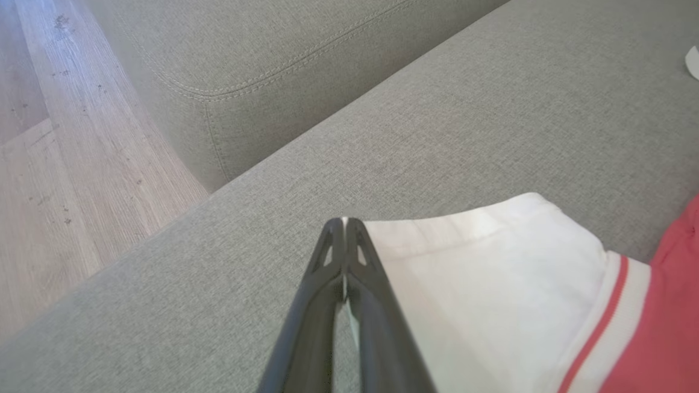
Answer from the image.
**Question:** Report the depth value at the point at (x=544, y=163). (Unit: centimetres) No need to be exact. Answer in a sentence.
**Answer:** The point at (x=544, y=163) appears at a camera distance of 18 centimetres.

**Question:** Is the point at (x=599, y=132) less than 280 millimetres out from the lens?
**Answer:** Yes.

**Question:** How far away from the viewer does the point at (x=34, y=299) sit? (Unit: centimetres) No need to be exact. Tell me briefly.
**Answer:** The point at (x=34, y=299) is at a depth of 50 centimetres.

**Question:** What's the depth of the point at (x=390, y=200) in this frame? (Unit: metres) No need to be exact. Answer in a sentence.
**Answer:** From the lens, the point at (x=390, y=200) is about 0.18 metres away.

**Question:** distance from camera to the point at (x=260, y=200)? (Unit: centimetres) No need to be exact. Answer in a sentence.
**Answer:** The camera is separated from the point at (x=260, y=200) by 19 centimetres.

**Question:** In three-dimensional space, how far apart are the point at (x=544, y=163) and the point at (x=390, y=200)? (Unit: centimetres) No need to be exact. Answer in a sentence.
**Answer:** The vector from the point at (x=544, y=163) to the point at (x=390, y=200) has a length of 10 centimetres.

